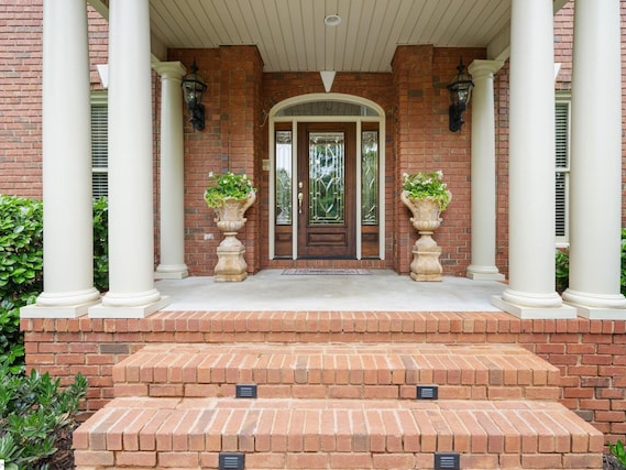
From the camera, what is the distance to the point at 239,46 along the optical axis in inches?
174

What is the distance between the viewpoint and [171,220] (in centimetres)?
440

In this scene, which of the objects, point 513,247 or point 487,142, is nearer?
point 513,247

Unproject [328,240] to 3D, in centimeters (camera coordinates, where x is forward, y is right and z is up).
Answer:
(526, 23, -8)

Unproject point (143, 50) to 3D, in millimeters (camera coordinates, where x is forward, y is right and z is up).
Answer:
(2699, -1233, 1349)

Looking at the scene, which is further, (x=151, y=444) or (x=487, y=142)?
(x=487, y=142)

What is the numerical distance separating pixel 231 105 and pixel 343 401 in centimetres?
369

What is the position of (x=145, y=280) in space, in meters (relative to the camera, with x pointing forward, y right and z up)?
(2.70, -1.22, -0.33)

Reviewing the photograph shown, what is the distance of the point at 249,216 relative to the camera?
14.9 feet

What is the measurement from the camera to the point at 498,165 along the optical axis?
455cm

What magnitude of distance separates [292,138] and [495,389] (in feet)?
13.5

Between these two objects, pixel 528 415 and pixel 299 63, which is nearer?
pixel 528 415

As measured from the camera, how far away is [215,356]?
7.61ft

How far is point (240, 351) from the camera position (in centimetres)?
240

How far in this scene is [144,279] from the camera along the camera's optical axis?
2692mm

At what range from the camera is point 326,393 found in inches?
84.2

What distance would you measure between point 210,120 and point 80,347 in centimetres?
299

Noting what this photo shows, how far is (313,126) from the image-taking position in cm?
521

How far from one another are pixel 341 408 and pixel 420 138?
3.40 m

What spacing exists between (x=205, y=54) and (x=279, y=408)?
4221 millimetres

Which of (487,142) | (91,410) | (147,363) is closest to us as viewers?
(147,363)

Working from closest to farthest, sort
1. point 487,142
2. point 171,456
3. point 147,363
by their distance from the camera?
point 171,456, point 147,363, point 487,142

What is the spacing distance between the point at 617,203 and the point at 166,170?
14.2 feet
